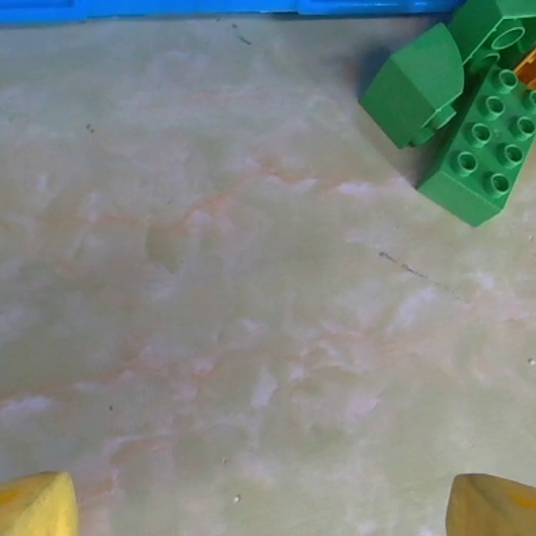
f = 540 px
> Edge to edge, how wide is the green lego @ (470, 179)?
32 millimeters
> length the green lego @ (470, 179) please
65 millimeters
> How far is the green brick @ (509, 10) to the green lego @ (470, 179)?
65 millimeters
> What's the range from the camera to the green lego @ (470, 179)?
215 millimeters
